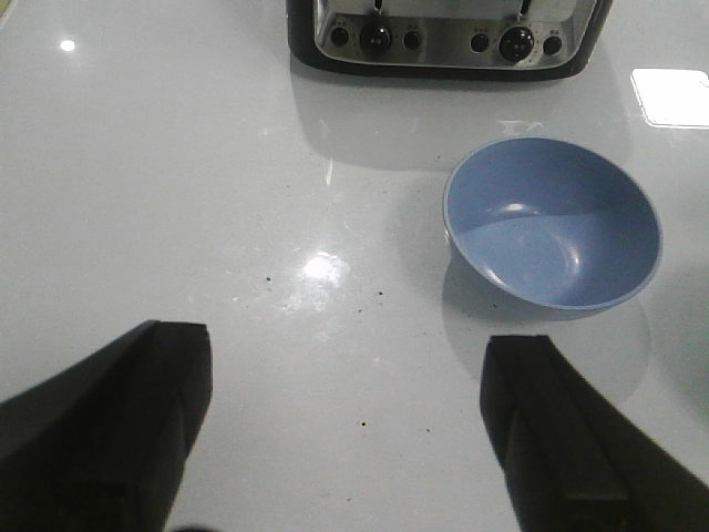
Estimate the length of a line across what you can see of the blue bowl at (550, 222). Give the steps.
Real size ≈ 13.3 cm
Edge pixels: (461, 163), (642, 287)
Apparent size = √((642 - 461)² + (287 - 163)²) = 219 px
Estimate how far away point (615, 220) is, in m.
0.37
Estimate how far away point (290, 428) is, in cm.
32.1
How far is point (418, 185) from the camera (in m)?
0.43
